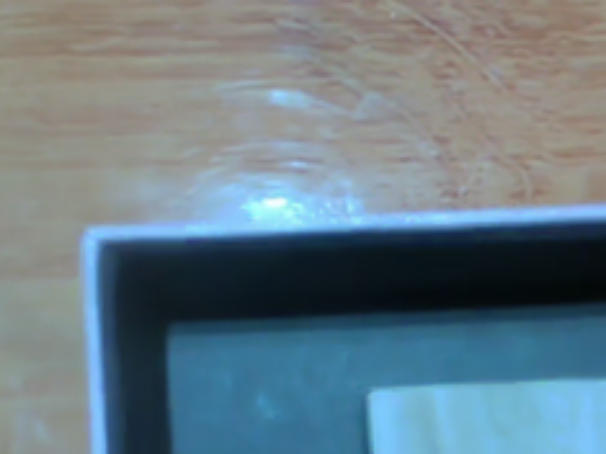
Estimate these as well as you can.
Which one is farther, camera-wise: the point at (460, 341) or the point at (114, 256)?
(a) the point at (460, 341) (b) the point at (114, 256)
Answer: (a) the point at (460, 341)
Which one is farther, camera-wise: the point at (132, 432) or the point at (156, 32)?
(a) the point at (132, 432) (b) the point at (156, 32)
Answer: (b) the point at (156, 32)
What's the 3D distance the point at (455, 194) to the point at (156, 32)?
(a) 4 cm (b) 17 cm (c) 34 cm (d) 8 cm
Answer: (d) 8 cm
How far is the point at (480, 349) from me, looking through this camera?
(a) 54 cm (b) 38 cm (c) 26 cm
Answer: (c) 26 cm
